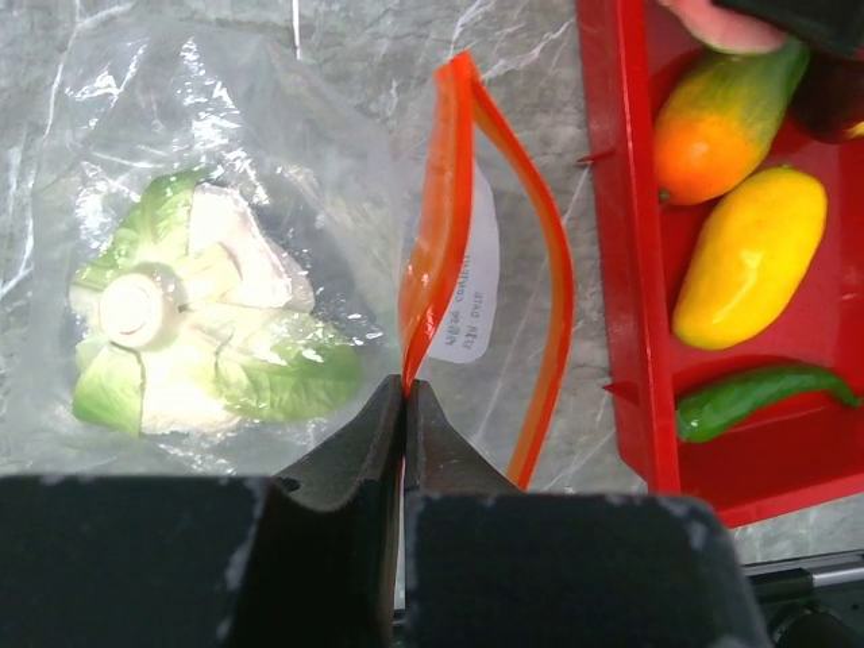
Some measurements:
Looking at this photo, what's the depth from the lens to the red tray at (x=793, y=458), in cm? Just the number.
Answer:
33.1
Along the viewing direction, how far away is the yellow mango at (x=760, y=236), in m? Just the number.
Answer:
0.297
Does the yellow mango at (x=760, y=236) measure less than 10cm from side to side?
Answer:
Yes.
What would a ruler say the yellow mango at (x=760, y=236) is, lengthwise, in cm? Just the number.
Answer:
11.3
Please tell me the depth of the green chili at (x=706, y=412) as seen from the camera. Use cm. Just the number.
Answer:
33.6
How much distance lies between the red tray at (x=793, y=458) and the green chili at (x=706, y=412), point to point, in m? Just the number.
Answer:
0.060
